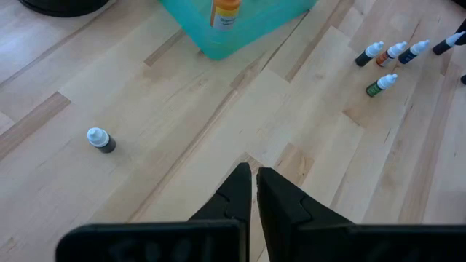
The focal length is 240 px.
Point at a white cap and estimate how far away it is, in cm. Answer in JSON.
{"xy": [97, 135], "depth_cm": 23.0}
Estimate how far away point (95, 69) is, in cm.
29.4
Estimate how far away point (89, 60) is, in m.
0.296
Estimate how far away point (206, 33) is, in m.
0.298
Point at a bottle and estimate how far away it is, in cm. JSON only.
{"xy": [374, 48], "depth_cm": 35.4}
